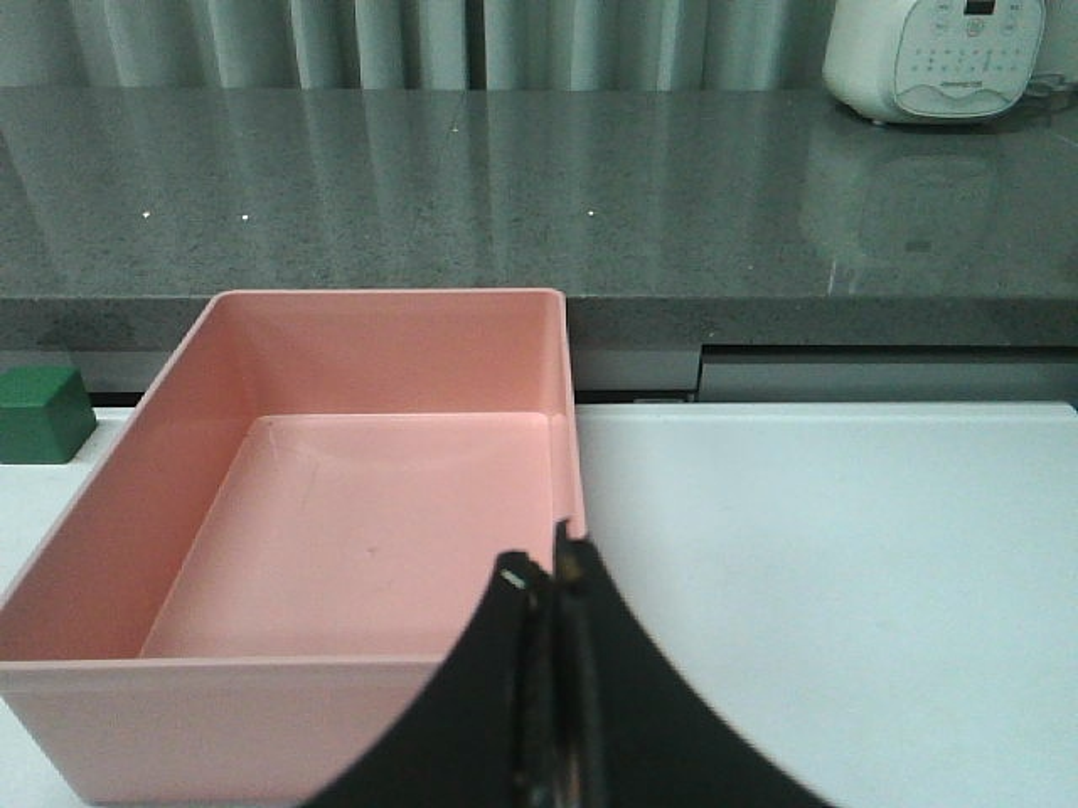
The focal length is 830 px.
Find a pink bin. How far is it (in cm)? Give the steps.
Pixel: (266, 568)
Opposite edges: (53, 759), (526, 290)
Size in the image = √((526 − 53)² + (759 − 290)²) = 666 px
True size ≈ 36.8 cm
Depth = focal length × true size / size in the image = 830 × 36.8 / 666 = 45.9 cm
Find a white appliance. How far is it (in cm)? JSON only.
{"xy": [907, 59], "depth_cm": 87.1}
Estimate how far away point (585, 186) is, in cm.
78.8
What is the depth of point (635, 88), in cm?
113.7
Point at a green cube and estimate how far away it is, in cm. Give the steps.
Pixel: (46, 413)
Opposite edges: (48, 367), (48, 462)
Size in the image = 462 − 367 = 95 px
True size ≈ 6.5 cm
Depth = focal length × true size / size in the image = 830 × 6.5 / 95 = 56.8 cm
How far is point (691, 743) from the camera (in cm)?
6.9
